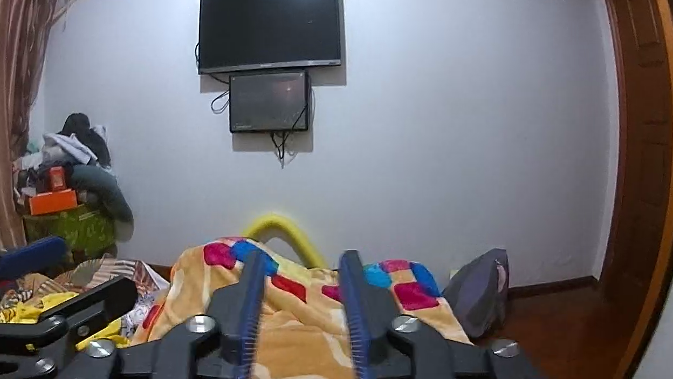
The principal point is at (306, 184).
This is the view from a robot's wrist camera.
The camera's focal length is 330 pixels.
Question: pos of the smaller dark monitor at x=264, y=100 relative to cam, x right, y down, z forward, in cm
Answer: (-15.5, -37.8, 158.1)

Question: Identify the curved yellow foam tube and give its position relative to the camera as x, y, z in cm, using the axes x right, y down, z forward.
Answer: (3.5, 34.7, 168.0)

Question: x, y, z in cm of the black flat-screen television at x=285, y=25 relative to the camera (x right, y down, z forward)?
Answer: (-5.4, -75.3, 151.5)

